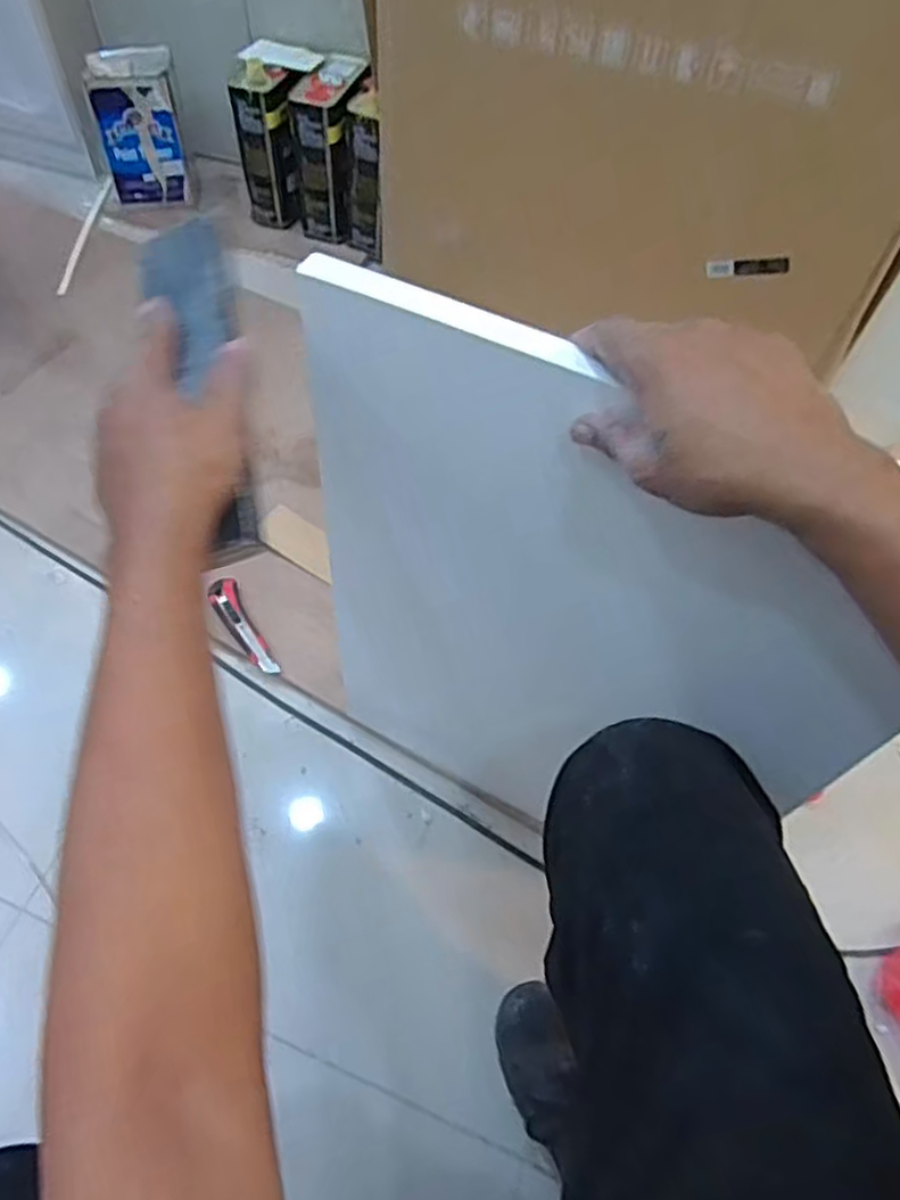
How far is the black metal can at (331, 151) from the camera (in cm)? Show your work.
Edge pixels: (332, 56), (310, 238)
Physical span ≈ 33.9 cm
Span in pixels = √((332 − 310)² + (238 − 56)²) = 183 px
Focal length ≈ 770 px
Distance = focal length × physical span / span in pixels = 770 × 33.9 / 183 = 142.6 cm
